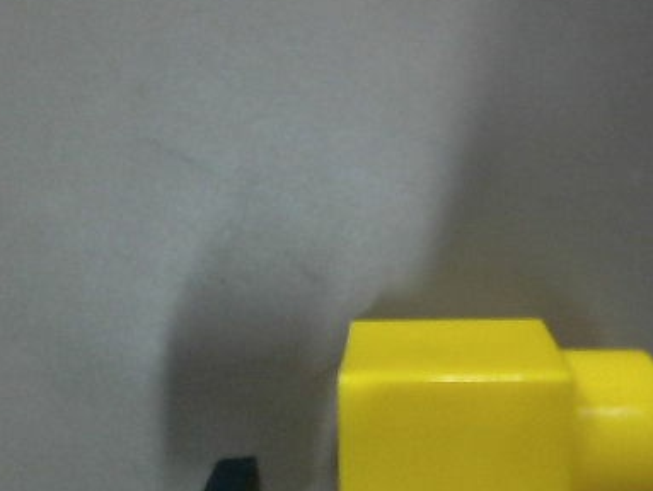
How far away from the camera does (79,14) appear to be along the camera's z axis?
0.15 meters

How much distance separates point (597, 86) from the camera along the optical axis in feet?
0.47

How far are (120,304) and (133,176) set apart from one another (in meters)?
0.03

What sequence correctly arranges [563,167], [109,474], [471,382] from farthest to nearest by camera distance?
[109,474] → [563,167] → [471,382]

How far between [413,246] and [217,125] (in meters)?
0.04

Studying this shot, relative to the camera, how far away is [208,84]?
0.492 feet

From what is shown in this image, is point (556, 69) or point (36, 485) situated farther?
point (36, 485)

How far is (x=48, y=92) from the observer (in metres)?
0.15

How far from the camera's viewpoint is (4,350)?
164mm

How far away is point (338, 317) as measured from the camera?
15.6cm

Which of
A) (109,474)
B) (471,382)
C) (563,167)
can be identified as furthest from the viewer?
(109,474)

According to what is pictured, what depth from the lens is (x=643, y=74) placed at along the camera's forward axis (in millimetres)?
141

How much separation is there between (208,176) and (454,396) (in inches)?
2.48

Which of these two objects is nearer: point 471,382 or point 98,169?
point 471,382

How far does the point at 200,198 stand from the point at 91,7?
40mm

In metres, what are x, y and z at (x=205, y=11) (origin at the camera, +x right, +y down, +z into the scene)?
(-0.022, -0.043, 0.147)

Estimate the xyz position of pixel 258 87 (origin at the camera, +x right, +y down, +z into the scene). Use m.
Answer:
(-0.013, -0.030, 0.149)

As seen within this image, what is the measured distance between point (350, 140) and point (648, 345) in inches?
2.78

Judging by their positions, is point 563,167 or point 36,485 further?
point 36,485

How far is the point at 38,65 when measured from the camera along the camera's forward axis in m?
0.15

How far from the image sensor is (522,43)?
0.466ft

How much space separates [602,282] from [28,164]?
11.2cm

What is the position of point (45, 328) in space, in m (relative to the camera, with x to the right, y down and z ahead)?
(-0.054, 0.016, 0.163)
